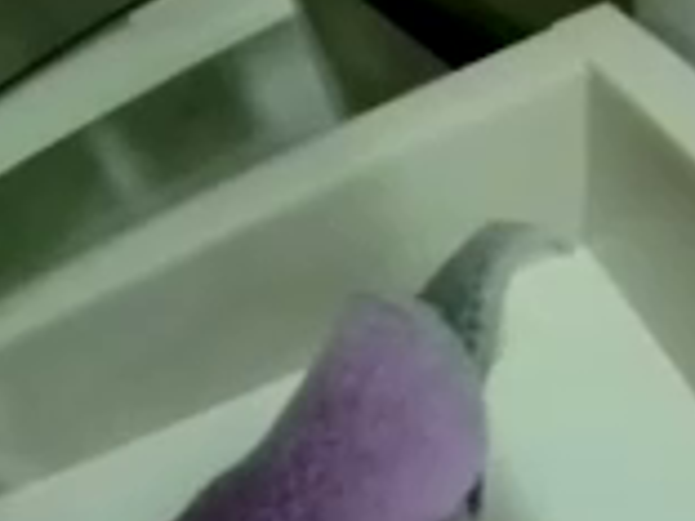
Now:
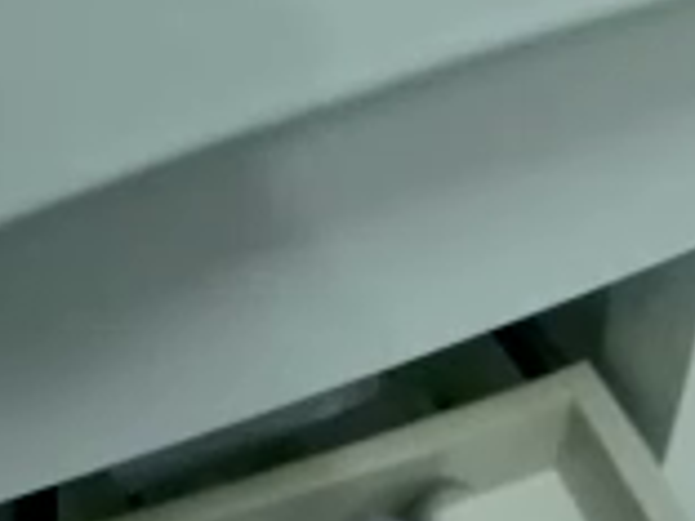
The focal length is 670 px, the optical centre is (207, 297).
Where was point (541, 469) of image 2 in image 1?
[557, 242]
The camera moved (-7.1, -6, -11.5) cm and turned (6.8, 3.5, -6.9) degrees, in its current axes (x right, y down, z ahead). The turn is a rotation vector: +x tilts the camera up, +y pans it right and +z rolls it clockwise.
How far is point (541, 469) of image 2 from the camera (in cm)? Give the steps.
Same point in image 1: (557, 242)
Lens distortion: too large to triangulate
Depth ≈ 27.0 cm
